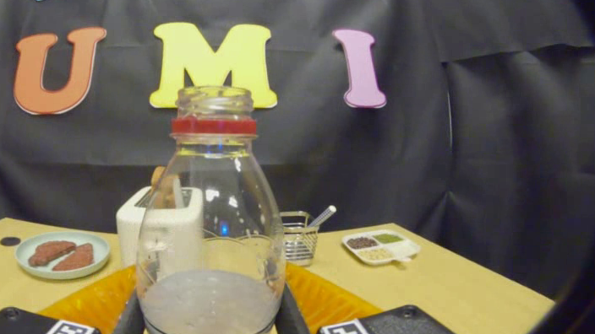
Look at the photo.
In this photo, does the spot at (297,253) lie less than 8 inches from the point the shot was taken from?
No
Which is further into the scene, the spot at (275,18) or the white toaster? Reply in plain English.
The spot at (275,18) is the more distant one.
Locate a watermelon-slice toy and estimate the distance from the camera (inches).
I can't answer that: there isn't a watermelon-slice toy in the photo.
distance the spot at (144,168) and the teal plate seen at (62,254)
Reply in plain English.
Roughly 12.8 inches in a straight line.
